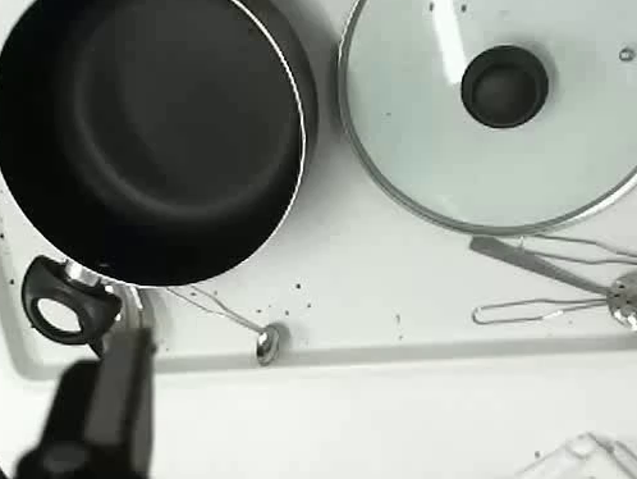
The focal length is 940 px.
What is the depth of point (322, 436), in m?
0.877
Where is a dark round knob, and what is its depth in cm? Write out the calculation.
Location: (503, 81)
Opposite edges: (461, 87), (548, 87)
Size in pixels = 548 - 461 = 87 px
Actual size ~ 5.8 cm
Depth = focal length * actual size / size in pixels = 940 * 5.8 / 87 = 62.7 cm
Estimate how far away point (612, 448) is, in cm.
79.5
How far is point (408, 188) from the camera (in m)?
0.759
